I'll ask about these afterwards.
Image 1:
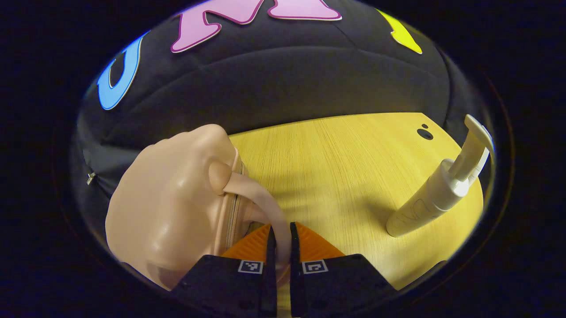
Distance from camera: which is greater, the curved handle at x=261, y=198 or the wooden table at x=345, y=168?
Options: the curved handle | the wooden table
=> the wooden table
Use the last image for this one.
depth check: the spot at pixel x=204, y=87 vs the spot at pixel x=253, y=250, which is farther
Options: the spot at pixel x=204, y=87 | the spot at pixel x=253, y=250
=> the spot at pixel x=204, y=87
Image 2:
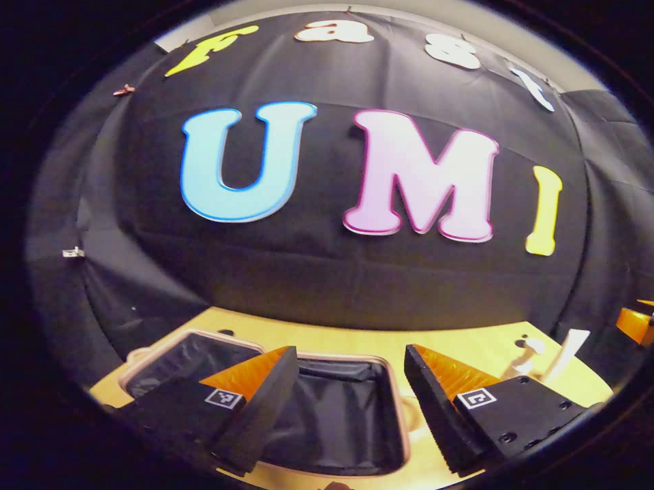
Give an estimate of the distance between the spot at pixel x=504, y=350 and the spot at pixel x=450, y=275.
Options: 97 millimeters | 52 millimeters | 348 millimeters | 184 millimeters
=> 348 millimeters
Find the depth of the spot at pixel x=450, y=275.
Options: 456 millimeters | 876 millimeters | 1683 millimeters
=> 456 millimeters
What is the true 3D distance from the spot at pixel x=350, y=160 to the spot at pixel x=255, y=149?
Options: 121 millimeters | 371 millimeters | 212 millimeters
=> 212 millimeters
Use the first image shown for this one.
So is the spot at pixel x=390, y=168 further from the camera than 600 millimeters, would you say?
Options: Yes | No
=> No
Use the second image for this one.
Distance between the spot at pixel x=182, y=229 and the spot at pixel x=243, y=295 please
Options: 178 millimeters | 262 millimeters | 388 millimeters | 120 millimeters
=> 262 millimeters
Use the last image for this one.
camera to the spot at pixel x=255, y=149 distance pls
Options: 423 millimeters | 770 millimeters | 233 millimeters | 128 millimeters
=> 423 millimeters
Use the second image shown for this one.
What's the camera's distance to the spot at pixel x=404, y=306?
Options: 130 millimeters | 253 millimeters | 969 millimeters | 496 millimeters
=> 496 millimeters
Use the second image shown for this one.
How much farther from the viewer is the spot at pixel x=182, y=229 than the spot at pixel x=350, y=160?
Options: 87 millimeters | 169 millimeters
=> 87 millimeters
